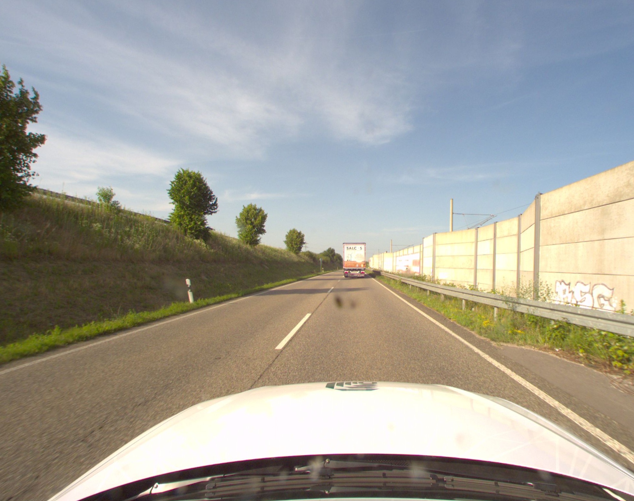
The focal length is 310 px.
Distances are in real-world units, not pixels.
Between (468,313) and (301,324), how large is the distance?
5.01 meters

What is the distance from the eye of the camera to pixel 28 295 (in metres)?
9.70

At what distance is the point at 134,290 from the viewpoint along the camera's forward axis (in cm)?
1360

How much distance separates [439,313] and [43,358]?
9.12 meters

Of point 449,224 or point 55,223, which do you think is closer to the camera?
point 55,223

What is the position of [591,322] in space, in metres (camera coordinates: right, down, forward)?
(4.60, 1.19, 4.77)

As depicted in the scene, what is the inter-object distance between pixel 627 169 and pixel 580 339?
5.99 metres

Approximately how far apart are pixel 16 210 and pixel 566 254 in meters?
20.8

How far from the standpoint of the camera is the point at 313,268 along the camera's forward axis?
69666 mm

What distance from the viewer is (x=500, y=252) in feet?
61.1

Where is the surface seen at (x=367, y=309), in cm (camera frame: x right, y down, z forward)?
(178, 200, 1049)

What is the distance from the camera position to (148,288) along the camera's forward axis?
1451 centimetres

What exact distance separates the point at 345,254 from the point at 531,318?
29.0 meters

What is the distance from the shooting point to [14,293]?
9.51m

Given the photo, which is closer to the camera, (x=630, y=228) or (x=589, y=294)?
(x=630, y=228)

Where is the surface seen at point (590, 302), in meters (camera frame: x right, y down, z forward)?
(8.41, 1.56, 8.78)

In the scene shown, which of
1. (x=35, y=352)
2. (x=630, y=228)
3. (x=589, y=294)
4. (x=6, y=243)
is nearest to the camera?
(x=35, y=352)

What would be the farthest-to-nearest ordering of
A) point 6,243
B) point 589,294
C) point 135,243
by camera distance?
1. point 135,243
2. point 6,243
3. point 589,294

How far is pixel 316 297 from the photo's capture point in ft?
48.5

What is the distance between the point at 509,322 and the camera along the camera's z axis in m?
6.72

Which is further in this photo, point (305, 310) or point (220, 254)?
point (220, 254)

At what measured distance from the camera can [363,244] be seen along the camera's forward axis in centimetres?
3479

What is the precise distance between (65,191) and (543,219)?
2313 centimetres
